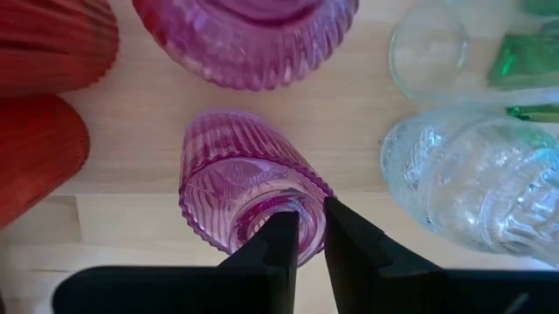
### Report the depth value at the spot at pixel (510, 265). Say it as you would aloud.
Thirty-two centimetres

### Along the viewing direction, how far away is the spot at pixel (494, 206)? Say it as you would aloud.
Twelve centimetres

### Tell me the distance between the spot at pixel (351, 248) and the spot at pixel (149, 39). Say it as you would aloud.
Fourteen centimetres

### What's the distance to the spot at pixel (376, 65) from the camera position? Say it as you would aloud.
Seventeen centimetres

